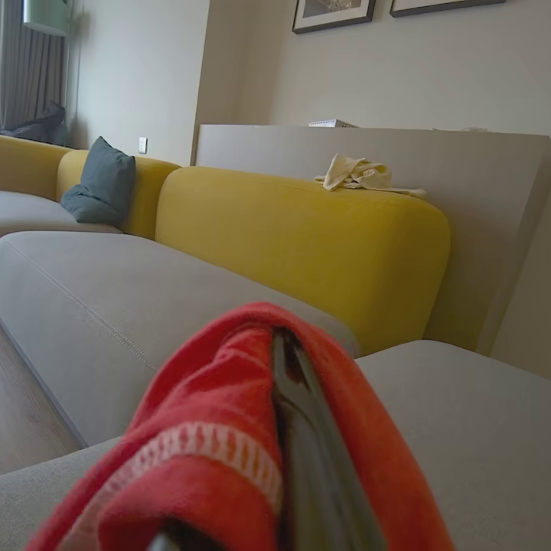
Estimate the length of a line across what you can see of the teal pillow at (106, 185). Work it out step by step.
Real size: about 31.7 cm
Edge pixels: (85, 222), (125, 154)
Size in pixels = sqrt((125 - 85)^2 + (222 - 154)^2) = 79 px
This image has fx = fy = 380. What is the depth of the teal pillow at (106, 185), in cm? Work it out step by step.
Depth = focal length * real size / size in pixels = 380 * 31.7 / 79 = 152.5 cm
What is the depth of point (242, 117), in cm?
194.5
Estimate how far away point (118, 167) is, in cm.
152.2
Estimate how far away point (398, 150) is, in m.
1.143
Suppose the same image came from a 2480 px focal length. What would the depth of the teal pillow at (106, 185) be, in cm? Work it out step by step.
Depth = focal length * real size / size in pixels = 2480 * 31.7 / 79 = 995.1 cm
